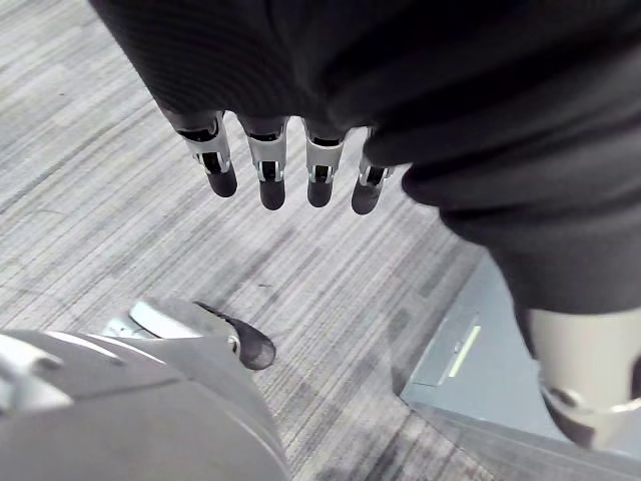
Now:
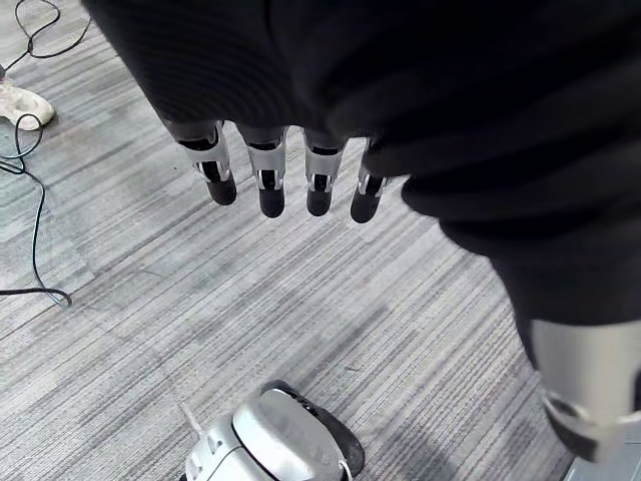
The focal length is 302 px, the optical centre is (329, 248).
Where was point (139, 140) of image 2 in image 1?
[17, 64]
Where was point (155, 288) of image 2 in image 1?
[58, 226]
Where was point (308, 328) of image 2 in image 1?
[223, 254]
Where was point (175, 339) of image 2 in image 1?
[89, 275]
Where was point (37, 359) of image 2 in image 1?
out of view
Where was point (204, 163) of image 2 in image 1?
on the gripper
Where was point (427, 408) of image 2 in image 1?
[326, 309]
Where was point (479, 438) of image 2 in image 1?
[367, 326]
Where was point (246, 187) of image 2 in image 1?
[146, 117]
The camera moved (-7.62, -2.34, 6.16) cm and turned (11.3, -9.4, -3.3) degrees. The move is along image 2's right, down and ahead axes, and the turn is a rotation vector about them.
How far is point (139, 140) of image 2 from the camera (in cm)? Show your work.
Match in image 1: (17, 64)
Lens distortion: too large to triangulate
Estimated depth ≈ 75.2 cm
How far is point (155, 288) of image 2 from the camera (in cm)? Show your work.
Match in image 1: (58, 226)
Lens distortion: small
Corrected for the turn = (58, 226) rotated by (-11.3, 9.4, 3.3) degrees = (136, 272)
Shift in x = 136 − 155 = -19 px
Pixels from centre = 136 − 329 = -193 px
Depth = (focal length × move right − pixels from centre × move ahead) / shift = (302 × (-7.62) − (-193) × 6.16) / (-19) = (-2301.24 − (-1188.88)) / (-19) = -1112.36 / (-19) = 58.5 cm
